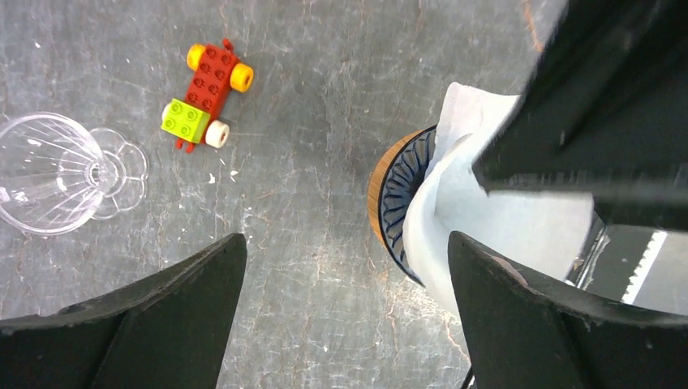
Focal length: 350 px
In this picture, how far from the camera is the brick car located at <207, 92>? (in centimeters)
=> About 34.9 centimeters from the camera.
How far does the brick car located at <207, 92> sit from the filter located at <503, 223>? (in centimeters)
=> It's about 30.5 centimeters.
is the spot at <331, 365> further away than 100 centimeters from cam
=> no
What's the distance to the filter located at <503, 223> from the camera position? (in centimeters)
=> Close to 16.6 centimeters.
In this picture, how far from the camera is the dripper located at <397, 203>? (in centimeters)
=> About 18.9 centimeters.
